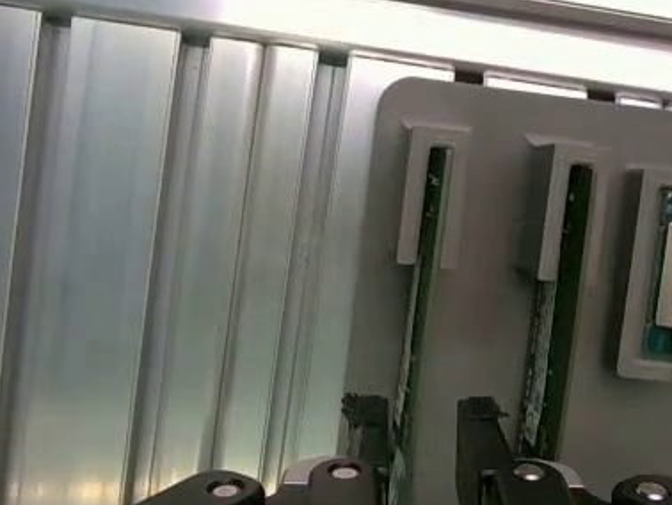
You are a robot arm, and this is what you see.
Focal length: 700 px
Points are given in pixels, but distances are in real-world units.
Now find how far point (288, 365) is from point (91, 331). Answer: 59 mm
depth of point (91, 331) Answer: 215 mm
Estimate the distance that separates point (376, 214) and point (93, 20). Answer: 99 mm
Find the distance between point (493, 216) and point (539, 121). Answer: 30 mm
please estimate depth for point (530, 24) Answer: 199 mm
